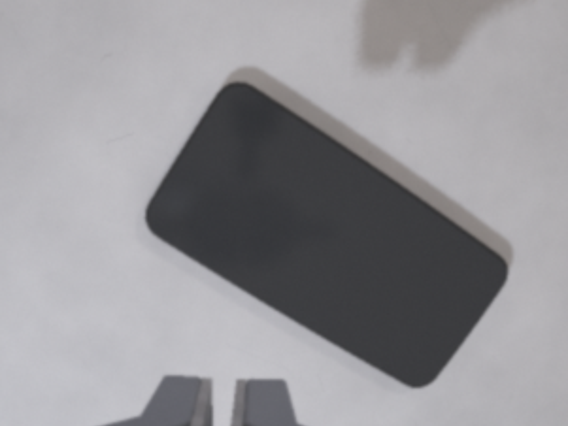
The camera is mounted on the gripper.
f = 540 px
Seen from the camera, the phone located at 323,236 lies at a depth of 8.7 inches.
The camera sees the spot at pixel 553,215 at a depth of 9.2 inches.
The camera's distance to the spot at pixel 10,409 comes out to 9.3 inches.
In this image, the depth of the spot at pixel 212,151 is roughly 8.4 inches.
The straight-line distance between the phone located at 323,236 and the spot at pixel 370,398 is 3.4 inches.
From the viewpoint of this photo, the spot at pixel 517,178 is 9.0 inches away.
